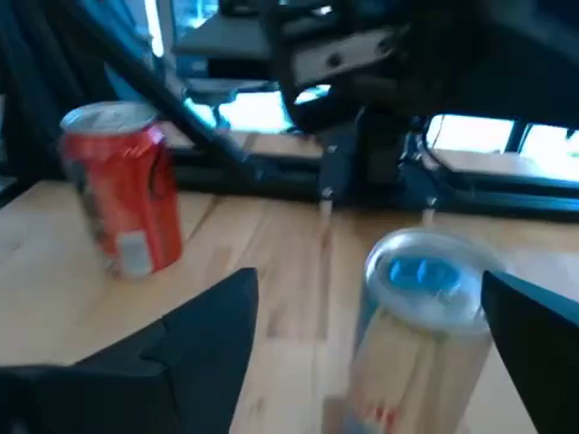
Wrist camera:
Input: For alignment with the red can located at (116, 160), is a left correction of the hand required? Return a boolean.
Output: True
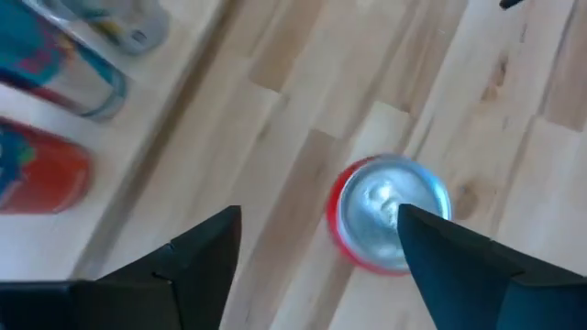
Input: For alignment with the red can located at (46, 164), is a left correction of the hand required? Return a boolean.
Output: True
